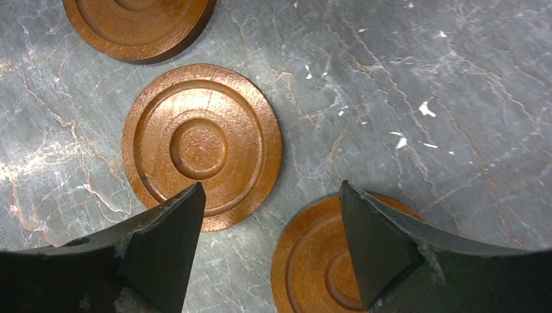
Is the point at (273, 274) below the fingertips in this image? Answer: yes
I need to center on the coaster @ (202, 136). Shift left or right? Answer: left
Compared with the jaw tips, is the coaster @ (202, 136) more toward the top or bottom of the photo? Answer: top
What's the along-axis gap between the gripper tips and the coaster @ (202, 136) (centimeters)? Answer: around 4.8 centimetres
